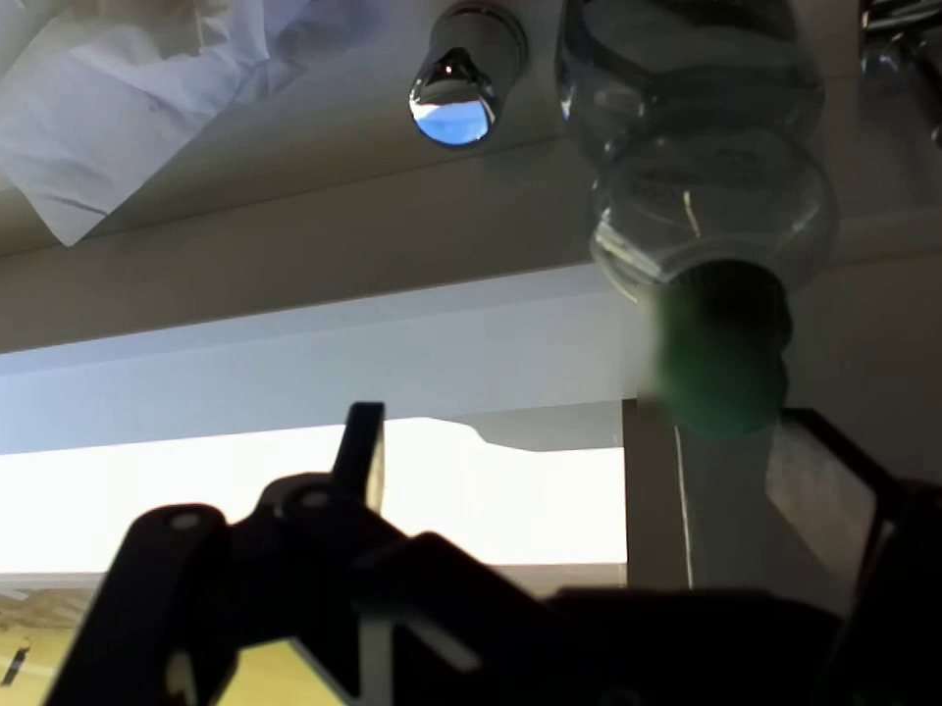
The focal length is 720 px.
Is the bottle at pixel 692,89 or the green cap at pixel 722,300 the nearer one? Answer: green cap
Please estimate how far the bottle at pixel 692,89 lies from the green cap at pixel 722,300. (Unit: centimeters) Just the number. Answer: 7.0
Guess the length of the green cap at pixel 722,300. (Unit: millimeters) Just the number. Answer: 39
